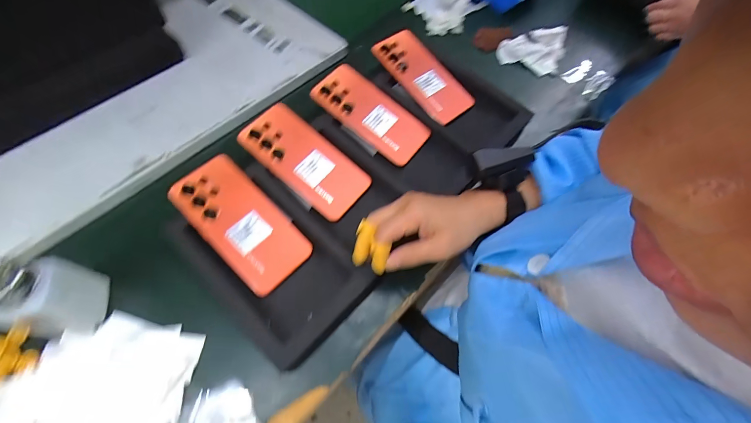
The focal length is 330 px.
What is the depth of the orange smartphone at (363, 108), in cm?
47.4
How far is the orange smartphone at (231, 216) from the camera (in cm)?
38.7
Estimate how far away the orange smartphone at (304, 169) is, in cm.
42.9
